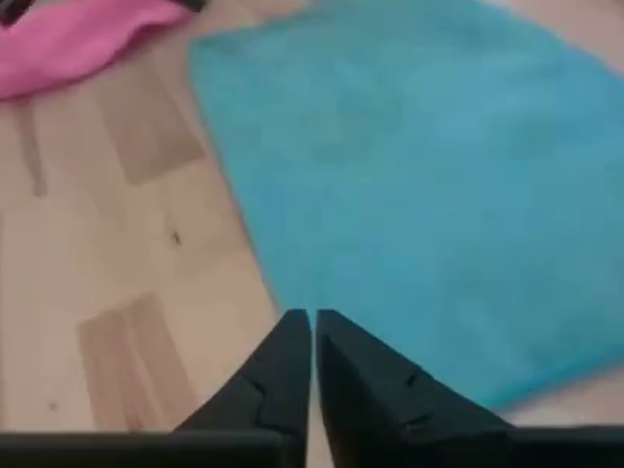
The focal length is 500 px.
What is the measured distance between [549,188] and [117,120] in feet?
0.827

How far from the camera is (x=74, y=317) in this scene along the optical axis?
214mm

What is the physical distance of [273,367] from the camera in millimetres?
76

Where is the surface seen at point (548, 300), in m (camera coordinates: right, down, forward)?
(0.091, 0.026, 0.201)

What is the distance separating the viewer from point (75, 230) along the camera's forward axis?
0.250 meters

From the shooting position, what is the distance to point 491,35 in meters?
0.329

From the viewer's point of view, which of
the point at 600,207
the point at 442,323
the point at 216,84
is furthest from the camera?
the point at 216,84

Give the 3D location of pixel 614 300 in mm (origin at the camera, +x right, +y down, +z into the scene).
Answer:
(114, 25, 199)

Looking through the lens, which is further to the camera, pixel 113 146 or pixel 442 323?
pixel 113 146

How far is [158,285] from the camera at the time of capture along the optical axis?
0.728 ft

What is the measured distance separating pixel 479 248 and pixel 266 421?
0.583 feet

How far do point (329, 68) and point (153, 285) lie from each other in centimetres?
18.5

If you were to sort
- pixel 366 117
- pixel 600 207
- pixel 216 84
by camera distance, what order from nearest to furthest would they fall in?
pixel 600 207 → pixel 366 117 → pixel 216 84

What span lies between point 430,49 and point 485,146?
98 millimetres

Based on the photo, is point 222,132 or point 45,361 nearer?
point 45,361

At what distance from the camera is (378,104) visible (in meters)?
0.293

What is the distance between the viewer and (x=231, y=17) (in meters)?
0.387

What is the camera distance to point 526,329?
0.194 metres

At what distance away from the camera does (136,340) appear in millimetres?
204

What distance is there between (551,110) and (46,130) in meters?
0.303

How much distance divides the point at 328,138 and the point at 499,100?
0.317 feet

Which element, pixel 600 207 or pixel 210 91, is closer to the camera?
pixel 600 207

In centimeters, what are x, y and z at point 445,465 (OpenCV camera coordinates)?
(1.6, 2.8, 6.1)
